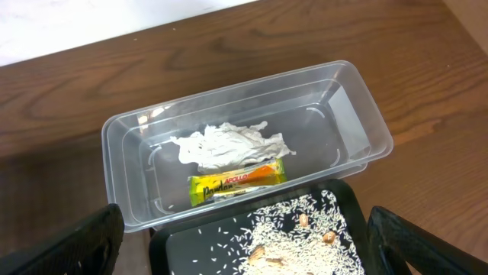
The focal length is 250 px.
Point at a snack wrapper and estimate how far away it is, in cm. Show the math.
Location: (234, 182)
Edge pixels: (190, 191), (284, 171)
Span in pixels = √((284 - 190)² + (191 - 171)²) = 96 px
True span ≈ 13.5 cm
Distance from the camera = focal length · true span / span in pixels = 250 · 13.5 / 96 = 35.2 cm
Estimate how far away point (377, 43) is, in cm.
46.7
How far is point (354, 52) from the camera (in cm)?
45.8
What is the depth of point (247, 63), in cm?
44.2
